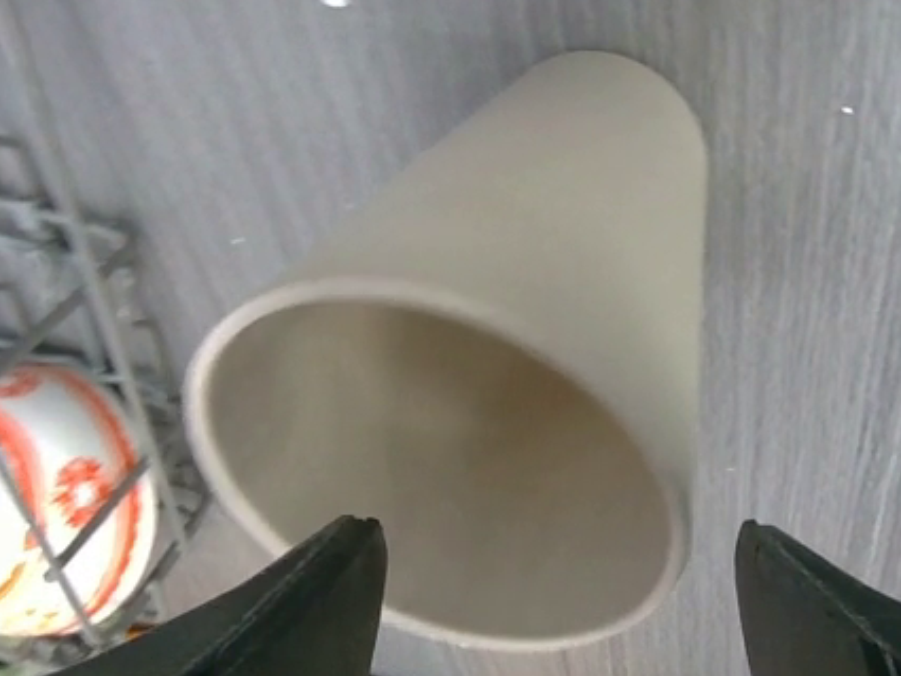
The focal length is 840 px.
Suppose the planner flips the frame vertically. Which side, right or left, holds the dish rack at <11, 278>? left
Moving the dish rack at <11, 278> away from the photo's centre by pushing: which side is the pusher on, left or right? right
